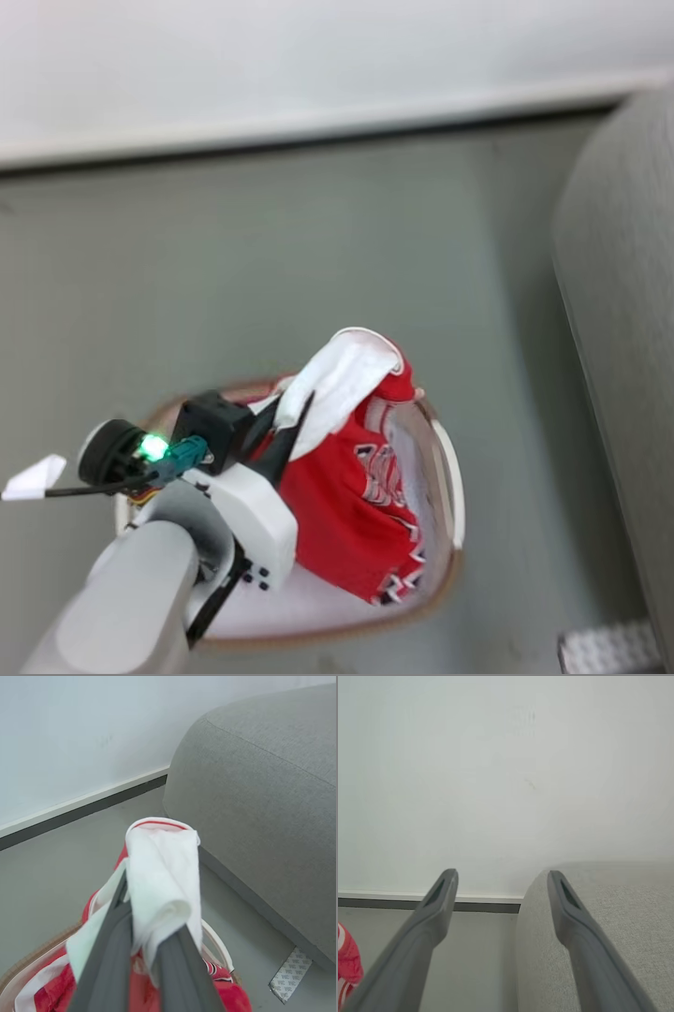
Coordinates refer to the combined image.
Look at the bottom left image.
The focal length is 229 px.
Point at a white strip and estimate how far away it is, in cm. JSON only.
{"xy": [290, 974], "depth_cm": 45.2}
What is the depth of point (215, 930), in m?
0.499
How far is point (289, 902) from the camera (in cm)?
38.2
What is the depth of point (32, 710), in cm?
43.6
